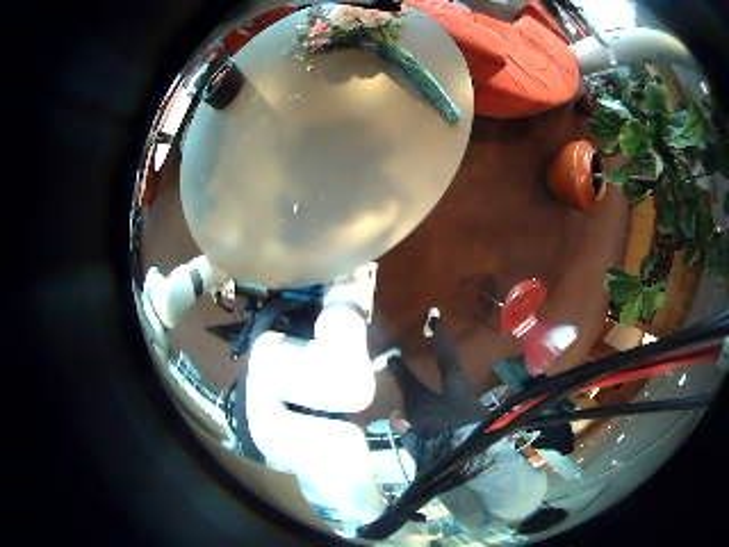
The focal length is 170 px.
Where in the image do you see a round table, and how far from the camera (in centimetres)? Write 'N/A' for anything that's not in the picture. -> (320, 183), 29 centimetres
